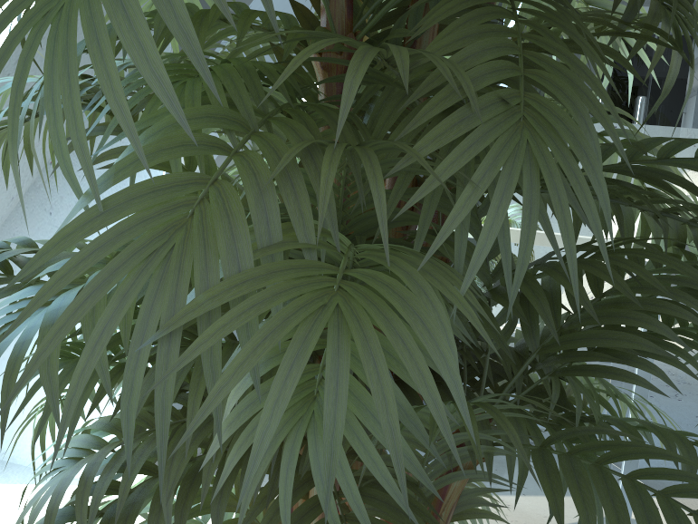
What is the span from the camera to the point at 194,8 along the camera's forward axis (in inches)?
23.3

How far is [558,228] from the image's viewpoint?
184 centimetres

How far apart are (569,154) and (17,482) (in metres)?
2.16

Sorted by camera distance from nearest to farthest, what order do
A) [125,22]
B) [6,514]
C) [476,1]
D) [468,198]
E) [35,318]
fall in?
[125,22], [468,198], [35,318], [476,1], [6,514]

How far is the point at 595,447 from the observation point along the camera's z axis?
61cm

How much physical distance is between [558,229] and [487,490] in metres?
1.23

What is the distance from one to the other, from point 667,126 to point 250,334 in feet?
5.24

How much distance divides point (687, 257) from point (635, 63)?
1.09 m

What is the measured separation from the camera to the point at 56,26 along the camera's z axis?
379 millimetres

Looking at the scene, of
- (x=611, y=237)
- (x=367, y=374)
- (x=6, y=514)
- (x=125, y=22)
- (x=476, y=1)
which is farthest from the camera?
(x=6, y=514)

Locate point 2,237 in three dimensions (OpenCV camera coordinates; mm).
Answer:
(-985, -70, 2232)

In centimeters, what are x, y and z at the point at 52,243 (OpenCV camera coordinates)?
(-14, -1, 37)

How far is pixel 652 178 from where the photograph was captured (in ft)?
2.37

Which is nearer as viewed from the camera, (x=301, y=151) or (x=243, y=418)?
(x=301, y=151)

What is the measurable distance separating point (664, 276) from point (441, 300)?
1.13 ft

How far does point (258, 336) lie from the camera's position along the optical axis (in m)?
0.33

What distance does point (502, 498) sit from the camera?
1950mm

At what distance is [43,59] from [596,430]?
1.58m

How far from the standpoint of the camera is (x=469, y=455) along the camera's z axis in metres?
0.66

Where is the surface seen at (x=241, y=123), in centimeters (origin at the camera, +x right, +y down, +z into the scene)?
(-6, -8, 43)

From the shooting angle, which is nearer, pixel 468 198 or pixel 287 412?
pixel 468 198

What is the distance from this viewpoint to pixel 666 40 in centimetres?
73

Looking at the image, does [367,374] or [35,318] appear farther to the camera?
[35,318]
